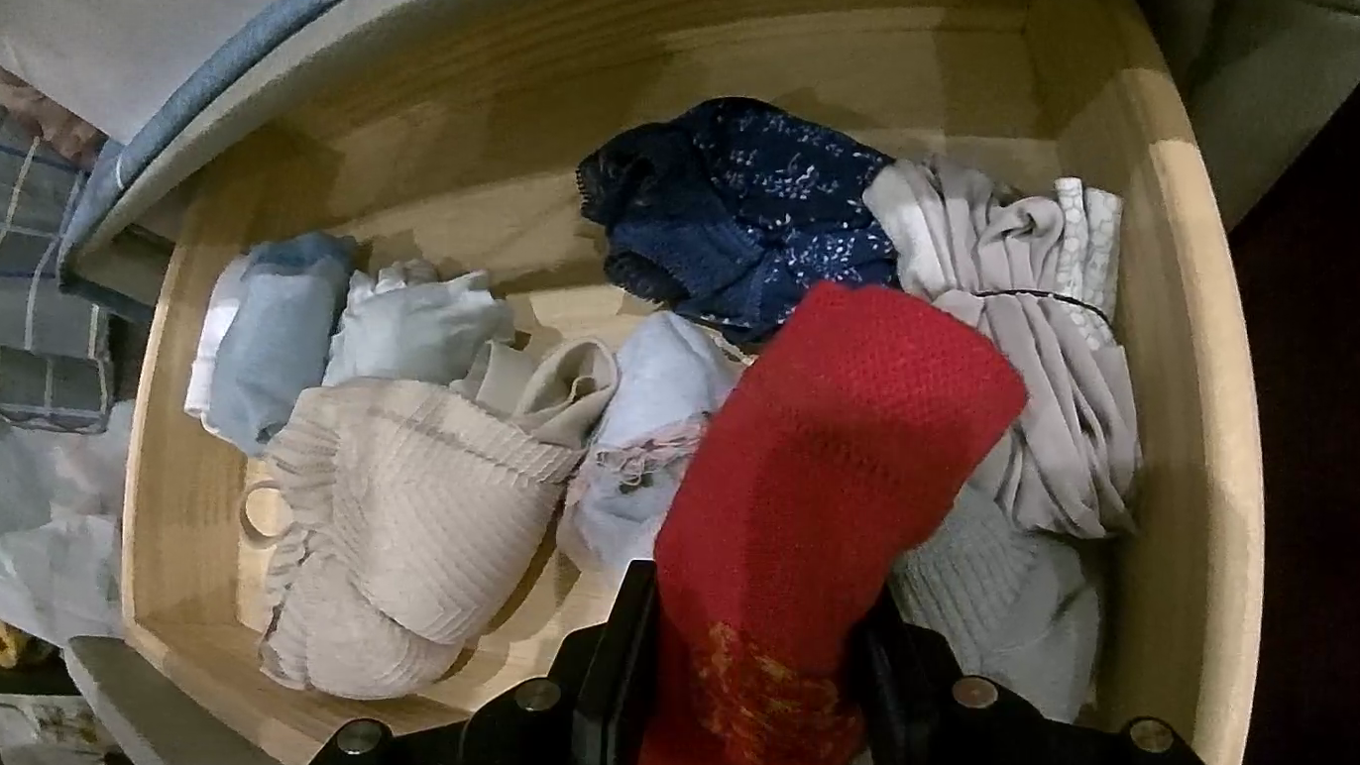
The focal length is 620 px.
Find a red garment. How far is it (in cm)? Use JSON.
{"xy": [846, 444], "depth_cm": 8.7}
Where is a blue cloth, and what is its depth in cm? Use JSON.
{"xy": [731, 207], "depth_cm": 16.3}
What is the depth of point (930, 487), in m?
0.09
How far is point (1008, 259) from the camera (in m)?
0.14
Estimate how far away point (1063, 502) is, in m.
0.13
